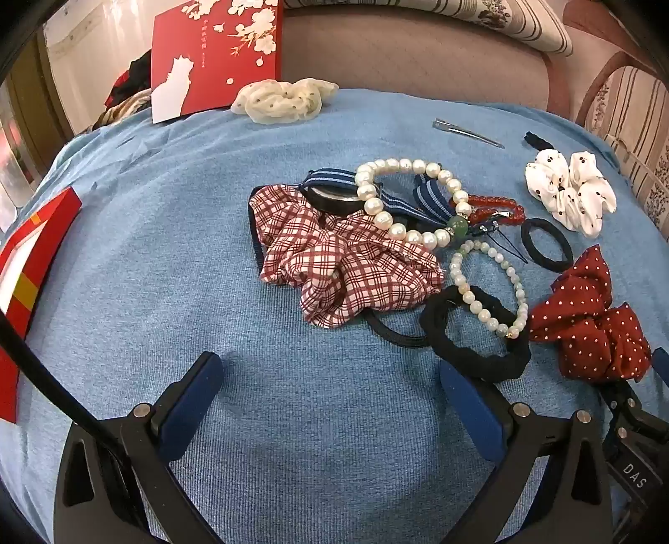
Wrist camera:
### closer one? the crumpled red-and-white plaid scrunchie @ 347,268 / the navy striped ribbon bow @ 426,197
crumpled red-and-white plaid scrunchie

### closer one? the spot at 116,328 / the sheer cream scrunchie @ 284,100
spot at 116,328

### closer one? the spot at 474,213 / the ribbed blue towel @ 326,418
ribbed blue towel @ 326,418

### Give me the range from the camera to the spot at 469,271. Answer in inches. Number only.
5.1

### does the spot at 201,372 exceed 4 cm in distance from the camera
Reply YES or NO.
YES

